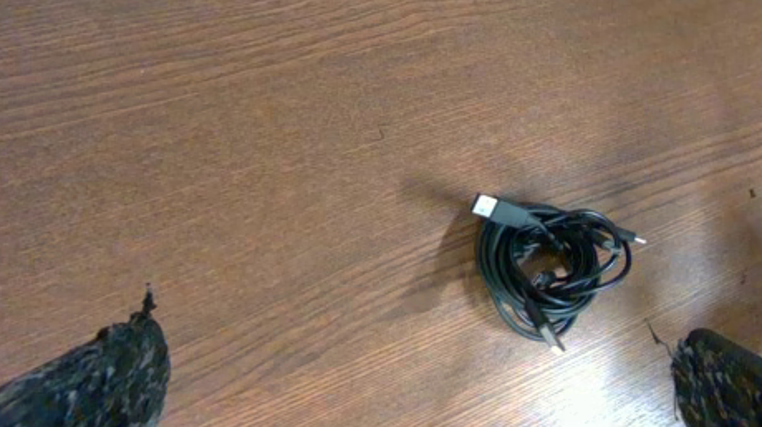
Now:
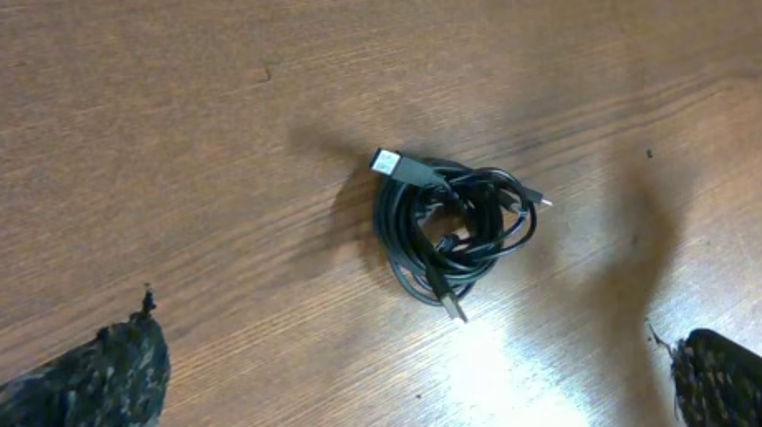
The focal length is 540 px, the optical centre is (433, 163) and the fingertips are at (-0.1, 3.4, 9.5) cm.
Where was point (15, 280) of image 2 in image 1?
[190, 307]
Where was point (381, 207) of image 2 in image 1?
[482, 247]
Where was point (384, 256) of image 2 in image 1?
[487, 292]
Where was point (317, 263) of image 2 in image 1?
[427, 299]
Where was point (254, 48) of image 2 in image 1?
[369, 113]
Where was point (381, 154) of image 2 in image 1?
[480, 199]
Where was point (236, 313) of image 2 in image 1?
[358, 341]
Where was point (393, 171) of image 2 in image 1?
[491, 214]
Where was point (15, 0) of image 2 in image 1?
[193, 88]
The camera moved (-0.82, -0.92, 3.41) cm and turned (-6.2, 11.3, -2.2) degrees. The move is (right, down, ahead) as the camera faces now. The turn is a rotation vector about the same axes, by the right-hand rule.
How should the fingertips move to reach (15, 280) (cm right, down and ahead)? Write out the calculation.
Match in image 1: (190, 307)
Lens distortion: small, but the shift is too small to rely on once the turn is undone
Depth by eye ≈ 23.2 cm
Right of the camera ≈ -18.2 cm
Down from the camera ≈ 5.1 cm
From the fingertips = (right, down, depth) - fingertips = (-18.2, 5.1, 23.2) - (-0.1, 3.4, 9.5) = (-18.1, 1.7, 13.7) cm
Between the fingers? no
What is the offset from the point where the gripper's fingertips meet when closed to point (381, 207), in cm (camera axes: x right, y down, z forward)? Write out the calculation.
Match in image 1: (482, 247)
Lens distortion: small
With the camera's turn undone = (482, 247) rotated by (6.2, -11.3, 2.2) degrees = (373, 188)
Parallax in y = 188 - 207 = -19 px
Pixels from centre = 188 - 163 = 25 px
Depth = (focal length × move down - pixels from centre × move ahead) / parallax = (540 × (-0.92) - 25 × 3.41) / (-19) = (-496.8 - 85.25) / (-19) = -582.05 / (-19) = 30.6 cm
Right of the camera = (x - centre x) × depth / focal length = (381 - 433) × 30.6 / 540 = -2.9 cm
Down from the camera = (y - centre y) × depth / focal length = (207 - 163) × 30.6 / 540 = 2.5 cm
From the fingertips = (right, down, depth) - fingertips = (-2.9, 2.5, 30.6) - (-0.1, 3.4, 9.5) = (-2.8, -0.9, 21.1) cm
Between the fingers? no
